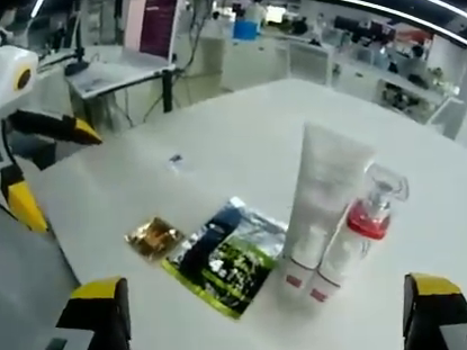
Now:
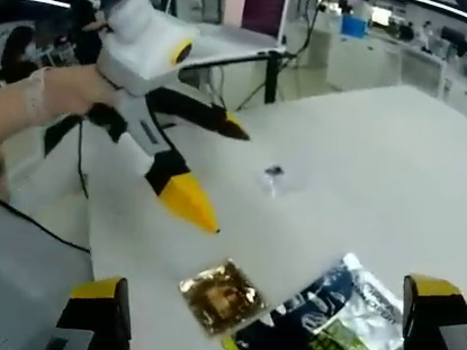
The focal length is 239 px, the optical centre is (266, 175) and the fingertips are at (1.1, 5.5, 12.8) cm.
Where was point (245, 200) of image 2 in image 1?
[158, 178]
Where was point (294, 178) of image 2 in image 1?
[191, 161]
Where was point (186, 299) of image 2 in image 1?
[129, 244]
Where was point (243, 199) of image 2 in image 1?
[157, 179]
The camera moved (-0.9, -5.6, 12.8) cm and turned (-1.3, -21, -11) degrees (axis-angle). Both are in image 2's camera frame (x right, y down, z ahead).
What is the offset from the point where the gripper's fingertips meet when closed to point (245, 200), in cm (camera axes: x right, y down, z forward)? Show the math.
In image 1: (158, 178)
Lens distortion: small
Corrected for the turn = (158, 178) rotated by (1.3, 21, 11) degrees = (253, 162)
Shift in y = 162 - 200 = -38 px
Pixels from centre = 162 - 175 = -13 px
Depth = (focal length * move down - pixels from centre * move ahead) / shift = (239 * (-5.6) - (-13) * 12.8) / (-38) = (-1338.4 - (-166.4)) / (-38) = -1172 / (-38) = 30.8 cm
Right of the camera = (x - centre x) * depth / focal length = (245 - 266) * 30.8 / 239 = -2.7 cm
Down from the camera = (y - centre y) * depth / focal length = (200 - 175) * 30.8 / 239 = 3.2 cm
From the fingertips = (right, down, depth) - fingertips = (-2.7, 3.2, 30.8) - (1.1, 5.5, 12.8) = (-3.8, -2.3, 18.0) cm
Between the fingers? no
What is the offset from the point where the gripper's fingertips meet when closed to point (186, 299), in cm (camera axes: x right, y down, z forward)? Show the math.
In image 1: (129, 244)
Lens distortion: too large to triangulate
Estimated depth ~ 19.4 cm
Right of the camera ~ -7.5 cm
Down from the camera ~ 11.7 cm
From the fingertips = (right, down, depth) - fingertips = (-7.5, 11.7, 19.4) - (1.1, 5.5, 12.8) = (-8.6, 6.2, 6.6) cm
Between the fingers? no
